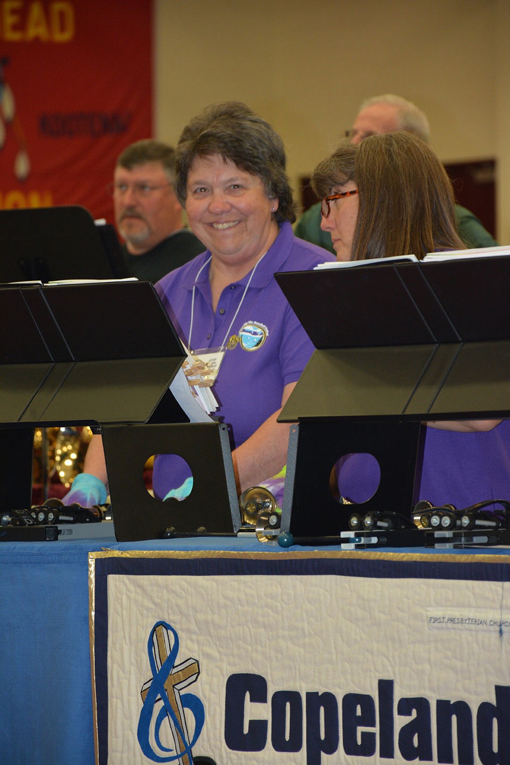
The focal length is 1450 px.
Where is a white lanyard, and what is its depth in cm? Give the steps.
Location: (238, 307)
Edge pixels: (188, 352), (266, 250)
Span in the image = sqrt((266 - 188)^2 + (352 - 250)^2) = 128 px
True span ≈ 24.3 cm
Depth = focal length * true span / span in the image = 1450 * 24.3 / 128 = 275.3 cm
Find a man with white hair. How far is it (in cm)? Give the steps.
Location: (389, 122)
Edge pixels: (354, 121), (467, 246)
Span in the image = sqrt((467 - 354)^2 + (246 - 121)^2) = 169 px
True span ≈ 45.3 cm
Depth = focal length * true span / span in the image = 1450 * 45.3 / 169 = 388.7 cm
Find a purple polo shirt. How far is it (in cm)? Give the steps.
Location: (252, 330)
Edge pixels: (162, 495), (286, 222)
Span in the image = sqrt((286 - 162)^2 + (495 - 222)^2) = 300 px
True span ≈ 56.3 cm
Depth = focal length * true span / span in the image = 1450 * 56.3 / 300 = 272.1 cm
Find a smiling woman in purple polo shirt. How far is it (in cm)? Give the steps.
Location: (234, 291)
Edge pixels: (185, 493), (246, 108)
Span in the image = sqrt((246 - 185)^2 + (493 - 108)^2) = 390 px
True span ≈ 76.2 cm
Depth = focal length * true span / span in the image = 1450 * 76.2 / 390 = 283.3 cm
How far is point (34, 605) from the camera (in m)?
2.142
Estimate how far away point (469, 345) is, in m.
2.071
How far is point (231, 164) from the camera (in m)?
2.833
